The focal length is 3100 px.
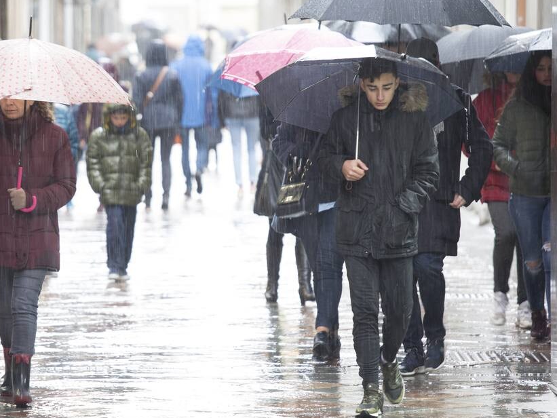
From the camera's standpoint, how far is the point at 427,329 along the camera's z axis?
16.6m

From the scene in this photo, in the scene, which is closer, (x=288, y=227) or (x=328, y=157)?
(x=328, y=157)

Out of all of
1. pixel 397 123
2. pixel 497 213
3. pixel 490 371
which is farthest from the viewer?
pixel 497 213

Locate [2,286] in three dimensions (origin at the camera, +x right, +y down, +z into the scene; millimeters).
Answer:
(-1315, 370, 14735)

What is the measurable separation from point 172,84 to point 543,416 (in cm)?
2405

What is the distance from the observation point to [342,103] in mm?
14007

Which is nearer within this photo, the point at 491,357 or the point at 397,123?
the point at 397,123

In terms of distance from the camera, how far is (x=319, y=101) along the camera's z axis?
1479cm

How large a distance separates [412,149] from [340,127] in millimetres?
348

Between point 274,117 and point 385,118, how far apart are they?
163 centimetres

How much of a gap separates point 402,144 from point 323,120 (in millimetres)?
1167

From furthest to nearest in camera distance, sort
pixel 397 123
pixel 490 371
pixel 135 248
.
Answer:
pixel 135 248, pixel 490 371, pixel 397 123

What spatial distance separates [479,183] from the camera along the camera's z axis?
1612cm

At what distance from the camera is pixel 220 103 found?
3249 centimetres

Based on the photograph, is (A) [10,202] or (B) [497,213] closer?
(A) [10,202]

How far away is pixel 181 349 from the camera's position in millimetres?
17840

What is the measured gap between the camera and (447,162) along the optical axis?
16.1 meters

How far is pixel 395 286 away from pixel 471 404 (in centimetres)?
104

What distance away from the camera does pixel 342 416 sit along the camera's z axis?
46.0ft

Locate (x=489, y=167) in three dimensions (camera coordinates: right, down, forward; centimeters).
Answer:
(109, -22, 1606)

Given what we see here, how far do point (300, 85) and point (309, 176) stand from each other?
79 cm

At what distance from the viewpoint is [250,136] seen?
41.3m

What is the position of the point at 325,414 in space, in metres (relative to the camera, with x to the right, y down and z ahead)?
(0.21, 0.93, 14.10)
